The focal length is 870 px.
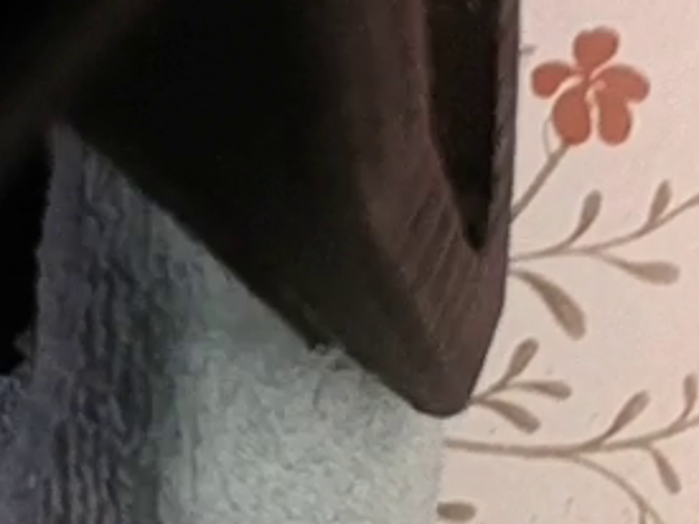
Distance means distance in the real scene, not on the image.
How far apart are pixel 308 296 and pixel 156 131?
0.017m

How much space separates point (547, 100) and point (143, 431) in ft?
0.269

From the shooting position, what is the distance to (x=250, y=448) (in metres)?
0.068

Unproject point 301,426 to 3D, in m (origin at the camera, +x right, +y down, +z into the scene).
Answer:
(-0.004, 0.013, 0.070)

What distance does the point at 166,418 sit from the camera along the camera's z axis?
6.8cm

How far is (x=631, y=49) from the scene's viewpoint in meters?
0.125

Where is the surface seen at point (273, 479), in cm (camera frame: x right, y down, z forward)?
(-0.6, 1.8, 6.8)

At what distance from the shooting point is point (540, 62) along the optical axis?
0.126 m

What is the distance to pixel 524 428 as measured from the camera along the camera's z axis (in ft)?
0.382

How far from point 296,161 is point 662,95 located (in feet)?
0.326

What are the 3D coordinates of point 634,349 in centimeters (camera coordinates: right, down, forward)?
(4.0, 1.2, 11.7)

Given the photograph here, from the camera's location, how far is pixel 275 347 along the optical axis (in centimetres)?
7.0

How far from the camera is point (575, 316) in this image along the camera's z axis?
11.9 cm

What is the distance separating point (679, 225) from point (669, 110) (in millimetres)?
17

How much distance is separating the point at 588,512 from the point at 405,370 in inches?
2.53

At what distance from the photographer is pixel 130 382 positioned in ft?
0.226

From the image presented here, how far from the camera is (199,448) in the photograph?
6.7 centimetres
